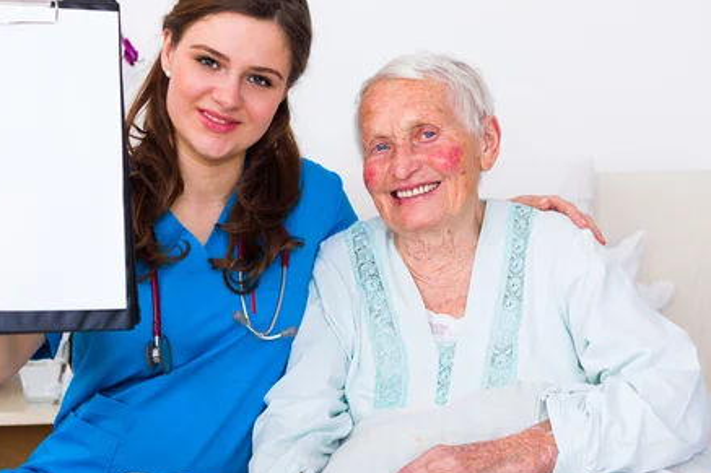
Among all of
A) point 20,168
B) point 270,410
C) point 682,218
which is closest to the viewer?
point 20,168

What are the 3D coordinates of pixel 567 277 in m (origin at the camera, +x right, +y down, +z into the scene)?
(0.32, 0.06, 1.62)

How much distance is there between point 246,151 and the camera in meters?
1.82

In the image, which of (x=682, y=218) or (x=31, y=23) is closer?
(x=31, y=23)

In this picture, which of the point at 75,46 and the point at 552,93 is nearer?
the point at 75,46

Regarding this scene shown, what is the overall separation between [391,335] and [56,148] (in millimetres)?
588

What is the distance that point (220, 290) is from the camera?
167cm

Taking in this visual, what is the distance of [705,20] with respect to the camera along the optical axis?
8.17 feet

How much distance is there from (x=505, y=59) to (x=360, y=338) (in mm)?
1062

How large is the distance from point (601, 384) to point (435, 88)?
512 millimetres

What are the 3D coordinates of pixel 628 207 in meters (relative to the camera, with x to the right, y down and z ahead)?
(0.60, -0.06, 2.39)

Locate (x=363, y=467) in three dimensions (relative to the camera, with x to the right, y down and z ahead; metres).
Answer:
(0.01, 0.32, 1.48)

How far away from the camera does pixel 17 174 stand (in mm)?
1320

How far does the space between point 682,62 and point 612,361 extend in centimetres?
117

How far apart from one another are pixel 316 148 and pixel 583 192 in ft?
2.02

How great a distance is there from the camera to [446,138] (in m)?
1.66

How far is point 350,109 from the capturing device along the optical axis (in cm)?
250

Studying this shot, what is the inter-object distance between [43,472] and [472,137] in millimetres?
836

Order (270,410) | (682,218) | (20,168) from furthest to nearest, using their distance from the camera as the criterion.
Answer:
(682,218) > (270,410) > (20,168)

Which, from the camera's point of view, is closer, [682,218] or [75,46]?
[75,46]

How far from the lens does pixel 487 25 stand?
8.17 feet

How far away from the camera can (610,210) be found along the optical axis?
2.40 m

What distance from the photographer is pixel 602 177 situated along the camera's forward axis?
242 centimetres
